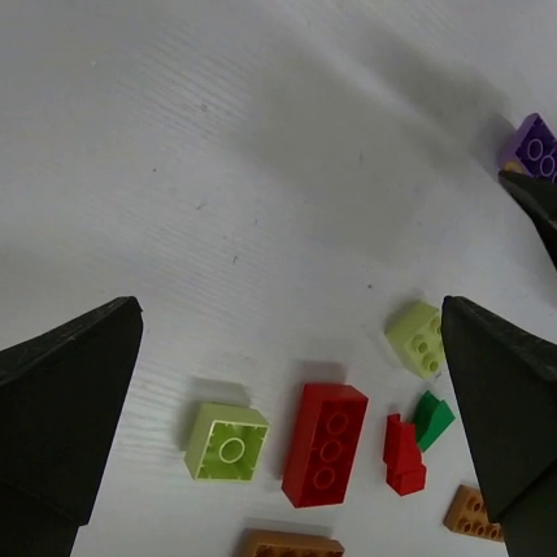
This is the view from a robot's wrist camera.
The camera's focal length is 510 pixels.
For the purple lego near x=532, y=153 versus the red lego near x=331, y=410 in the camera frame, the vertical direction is up.
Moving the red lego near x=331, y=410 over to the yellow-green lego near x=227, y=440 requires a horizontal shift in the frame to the left.
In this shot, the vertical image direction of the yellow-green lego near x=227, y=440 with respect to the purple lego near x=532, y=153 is down.
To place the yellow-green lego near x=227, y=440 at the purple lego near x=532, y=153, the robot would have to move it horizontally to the right in the image.
